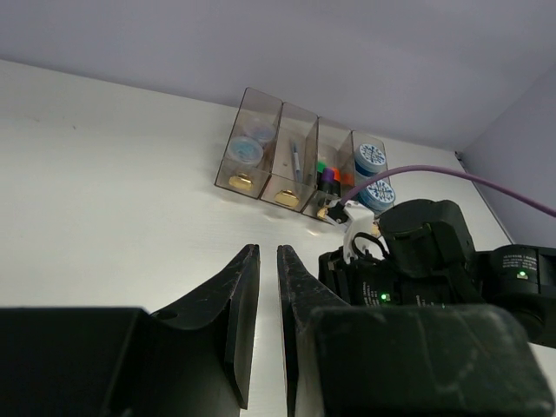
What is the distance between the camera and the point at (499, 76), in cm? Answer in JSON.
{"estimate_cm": 78.0}
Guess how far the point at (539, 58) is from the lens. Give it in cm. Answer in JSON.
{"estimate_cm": 76.1}
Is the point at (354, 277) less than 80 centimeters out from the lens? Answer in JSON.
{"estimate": true}
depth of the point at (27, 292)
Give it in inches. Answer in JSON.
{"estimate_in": 14.6}
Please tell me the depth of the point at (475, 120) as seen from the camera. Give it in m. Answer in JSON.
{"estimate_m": 0.885}
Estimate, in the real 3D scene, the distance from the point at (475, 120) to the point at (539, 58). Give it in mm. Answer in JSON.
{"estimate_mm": 179}
